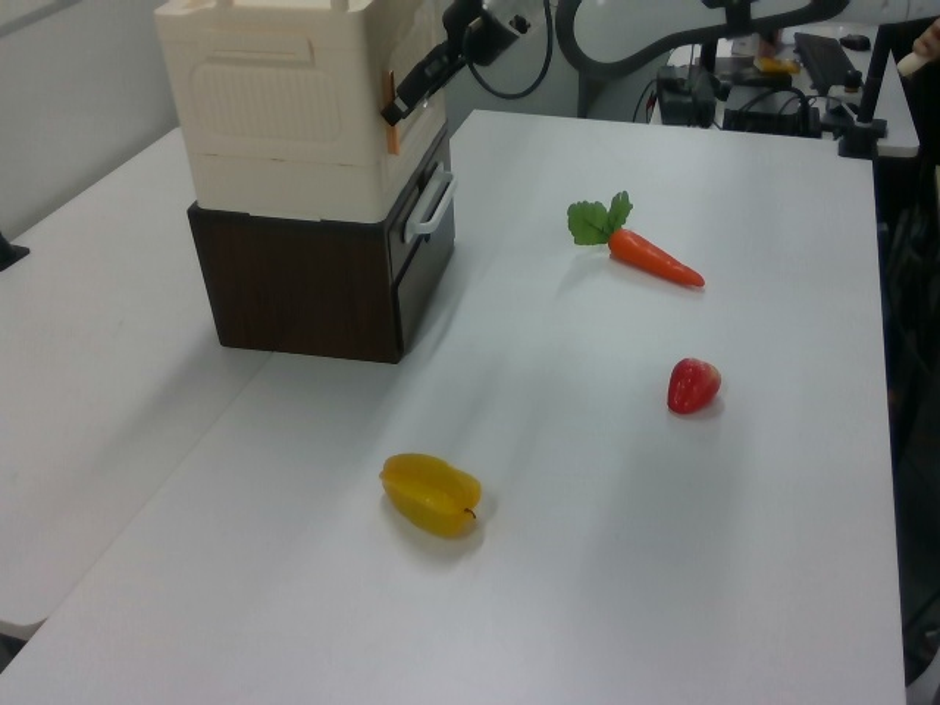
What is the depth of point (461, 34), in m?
0.951
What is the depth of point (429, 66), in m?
0.957
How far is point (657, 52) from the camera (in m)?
0.830
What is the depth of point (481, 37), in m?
0.948
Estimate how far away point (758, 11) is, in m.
0.796
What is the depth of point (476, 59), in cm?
96.8
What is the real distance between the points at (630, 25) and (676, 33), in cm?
4.3
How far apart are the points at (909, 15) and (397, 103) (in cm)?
52.6
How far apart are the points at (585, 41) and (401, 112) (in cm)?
27.5
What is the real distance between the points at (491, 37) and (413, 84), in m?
0.097
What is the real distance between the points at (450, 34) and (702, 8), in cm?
27.9
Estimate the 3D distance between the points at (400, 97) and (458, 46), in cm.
9.6
